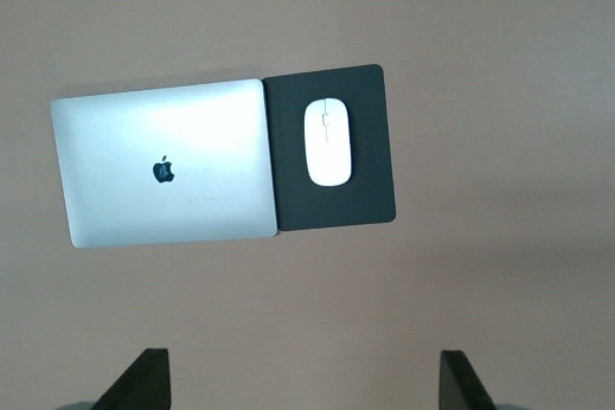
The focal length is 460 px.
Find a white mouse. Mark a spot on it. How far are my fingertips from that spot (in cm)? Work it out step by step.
Where the fingertips would meet: pixel (304, 374), depth ≈ 16.4 cm
White mouse: pixel (325, 121), depth ≈ 59.6 cm
Forward = object depth − fingertip depth = 59.6 − 16.4 = 43.2 cm
Right of the fingertips ≈ 0.0 cm
Down from the fingertips ≈ -16.5 cm
Distance = √(forward² + right² + down²) = √(43.2² + 0.0² + (-16.5)²) = 46.2 cm
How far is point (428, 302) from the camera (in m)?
0.631
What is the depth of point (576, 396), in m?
0.632
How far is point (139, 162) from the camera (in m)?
0.630
